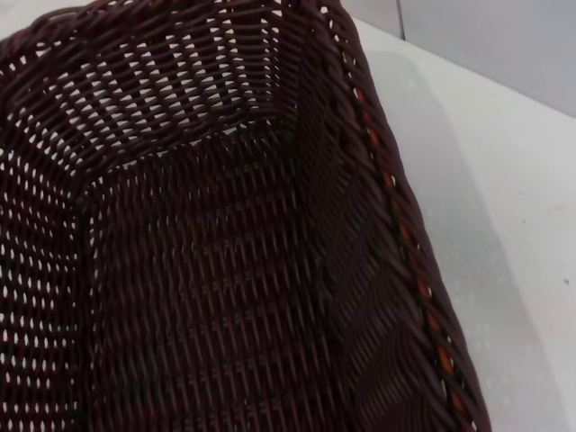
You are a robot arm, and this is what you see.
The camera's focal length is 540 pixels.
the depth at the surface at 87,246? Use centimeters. 33.2 cm, roughly.
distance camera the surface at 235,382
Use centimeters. It's 27.5 cm away.
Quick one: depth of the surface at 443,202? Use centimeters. The camera is 30.8 cm from the surface at 443,202.
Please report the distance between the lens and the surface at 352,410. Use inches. Roughly 10.0 in.
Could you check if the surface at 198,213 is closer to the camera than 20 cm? Nope
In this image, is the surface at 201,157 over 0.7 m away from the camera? Nope
